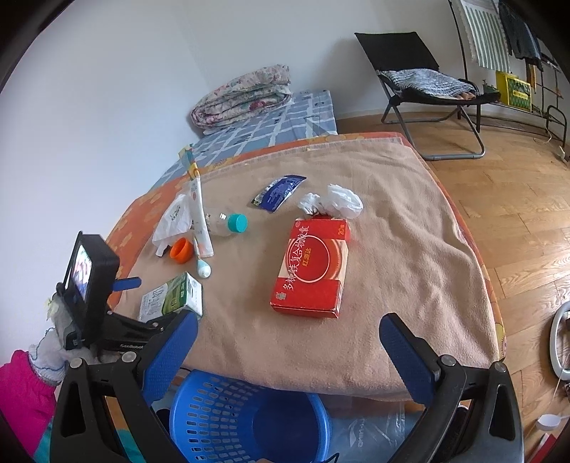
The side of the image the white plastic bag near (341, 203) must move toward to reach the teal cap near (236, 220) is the left.
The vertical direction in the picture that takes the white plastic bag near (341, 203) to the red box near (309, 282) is down.
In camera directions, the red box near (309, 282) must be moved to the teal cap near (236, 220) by 108 millimeters left, 82 millimeters up and 103 millimeters forward.
